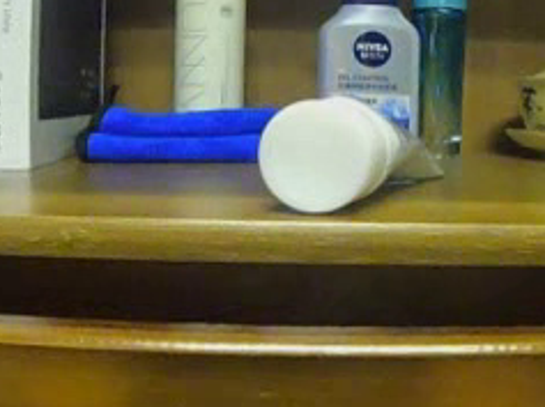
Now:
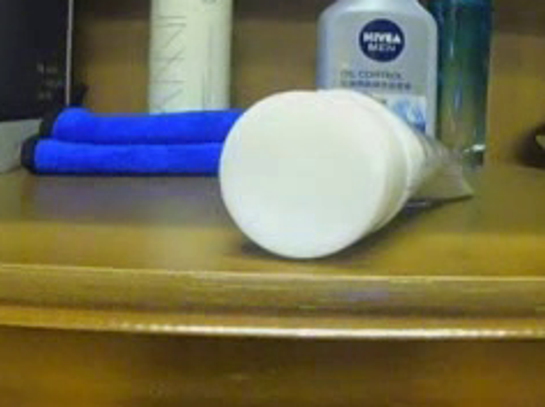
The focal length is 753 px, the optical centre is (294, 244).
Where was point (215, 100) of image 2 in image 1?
[231, 99]
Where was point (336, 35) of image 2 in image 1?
[334, 45]
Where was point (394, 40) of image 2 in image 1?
[383, 49]
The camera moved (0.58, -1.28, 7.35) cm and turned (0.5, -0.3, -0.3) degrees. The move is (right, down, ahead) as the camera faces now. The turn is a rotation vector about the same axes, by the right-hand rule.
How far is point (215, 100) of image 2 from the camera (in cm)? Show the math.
In image 1: (231, 99)
Lens distortion: too large to triangulate
Depth ≈ 36.9 cm
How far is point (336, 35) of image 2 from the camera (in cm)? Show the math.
In image 1: (334, 45)
Lens distortion: too large to triangulate
Depth ≈ 36.2 cm
